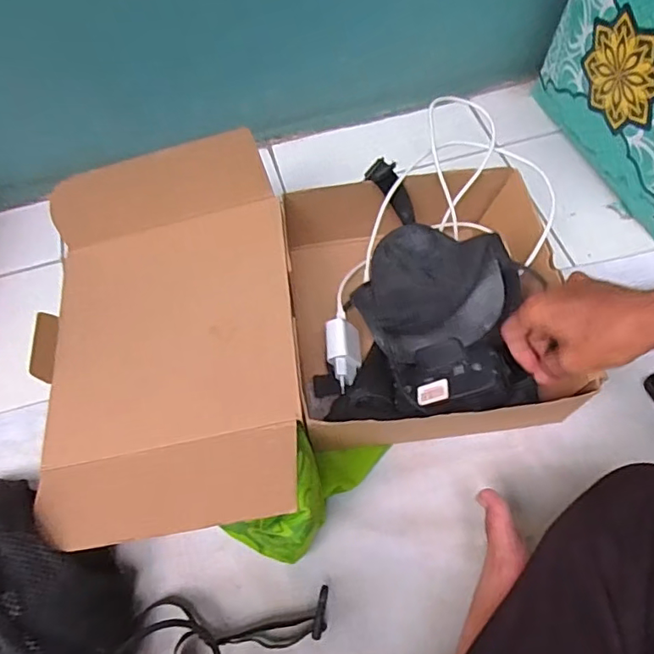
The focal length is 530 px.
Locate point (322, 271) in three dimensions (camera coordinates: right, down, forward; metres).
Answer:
(-0.006, -0.069, 0.661)

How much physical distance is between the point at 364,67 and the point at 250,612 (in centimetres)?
66.7

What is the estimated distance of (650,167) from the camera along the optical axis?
0.591 m

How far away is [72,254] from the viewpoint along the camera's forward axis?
582 mm

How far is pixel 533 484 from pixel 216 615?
0.318 meters

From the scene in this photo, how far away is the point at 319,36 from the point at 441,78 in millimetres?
180

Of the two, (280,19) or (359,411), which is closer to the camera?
(359,411)

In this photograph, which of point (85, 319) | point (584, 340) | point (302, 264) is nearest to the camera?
point (584, 340)

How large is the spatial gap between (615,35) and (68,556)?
2.408 feet

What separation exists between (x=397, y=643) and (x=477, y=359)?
25.4cm

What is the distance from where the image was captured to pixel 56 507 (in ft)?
1.478

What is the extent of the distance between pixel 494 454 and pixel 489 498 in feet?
0.308

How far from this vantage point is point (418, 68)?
0.731 metres

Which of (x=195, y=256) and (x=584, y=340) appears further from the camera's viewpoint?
(x=195, y=256)

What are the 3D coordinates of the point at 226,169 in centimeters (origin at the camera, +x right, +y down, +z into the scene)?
(-10.5, -16.4, 55.2)

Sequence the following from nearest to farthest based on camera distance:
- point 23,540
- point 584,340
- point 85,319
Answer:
point 584,340
point 23,540
point 85,319

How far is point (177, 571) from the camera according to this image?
491 mm

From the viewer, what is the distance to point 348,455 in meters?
0.529

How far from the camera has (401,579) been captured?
1.563ft

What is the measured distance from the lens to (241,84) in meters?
0.706

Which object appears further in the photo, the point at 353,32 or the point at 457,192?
the point at 353,32

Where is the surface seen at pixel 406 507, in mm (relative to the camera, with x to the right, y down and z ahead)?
(75, 171, 502)

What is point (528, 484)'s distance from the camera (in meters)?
0.513
